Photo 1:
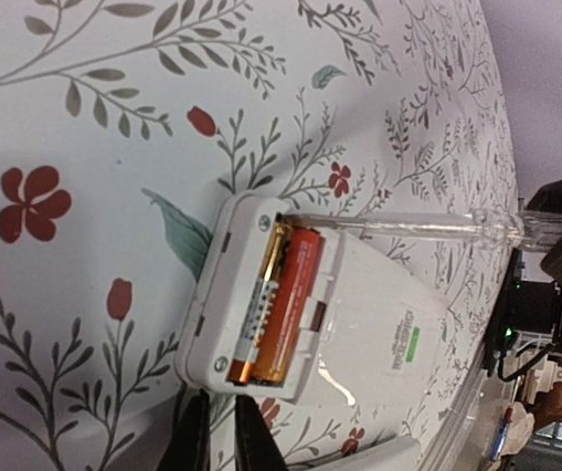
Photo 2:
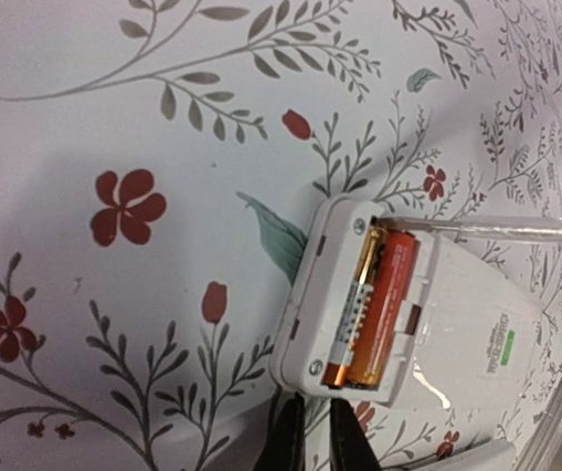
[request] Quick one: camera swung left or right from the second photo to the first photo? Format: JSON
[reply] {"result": "right"}
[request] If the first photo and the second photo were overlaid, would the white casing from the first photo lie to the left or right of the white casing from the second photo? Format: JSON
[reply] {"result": "left"}
